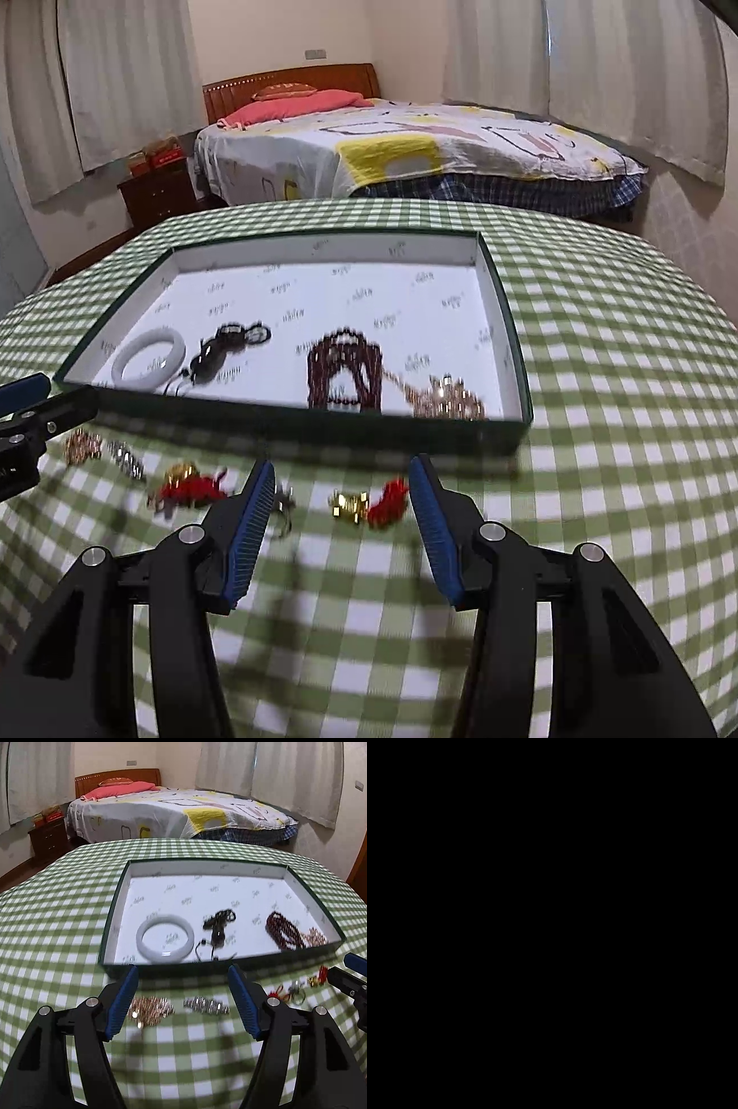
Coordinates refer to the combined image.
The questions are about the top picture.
Depth to pixel (213, 464), please.
Around 17.8 cm.
Depth to pixel (178, 179), please.
Around 166.7 cm.
Depth to pixel (365, 213), please.
Around 46.7 cm.
Depth to pixel (423, 383), please.
Around 21.2 cm.
Depth to pixel (410, 152), please.
Around 56.2 cm.
Depth to pixel (285, 599), please.
Around 12.6 cm.
Depth to pixel (471, 272), please.
Around 30.0 cm.
